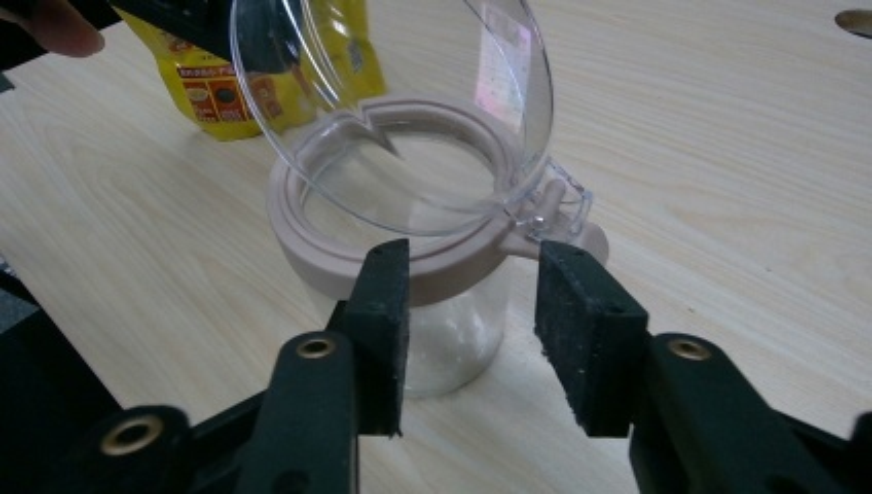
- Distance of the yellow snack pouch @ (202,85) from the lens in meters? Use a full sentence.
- The yellow snack pouch @ (202,85) is at a depth of 0.274 m.
